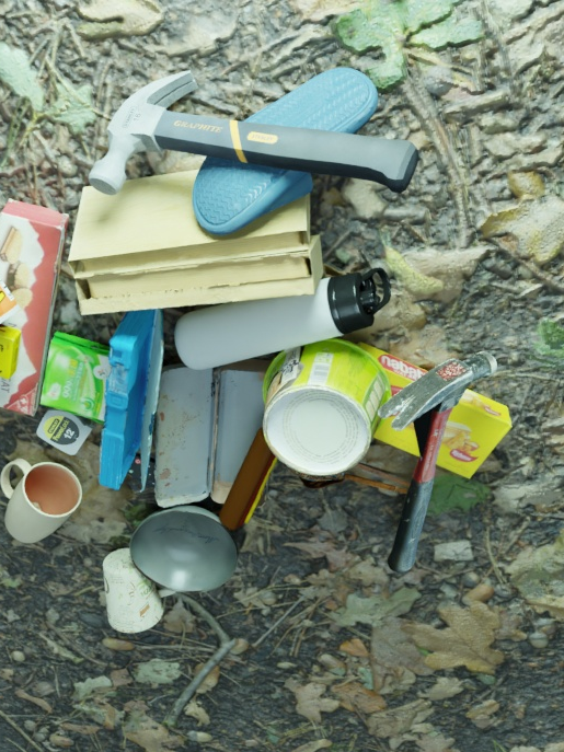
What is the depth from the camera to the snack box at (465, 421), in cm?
118.5
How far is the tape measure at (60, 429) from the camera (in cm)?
130.8
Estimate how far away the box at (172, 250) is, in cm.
106.2
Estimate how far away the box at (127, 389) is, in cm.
119.4
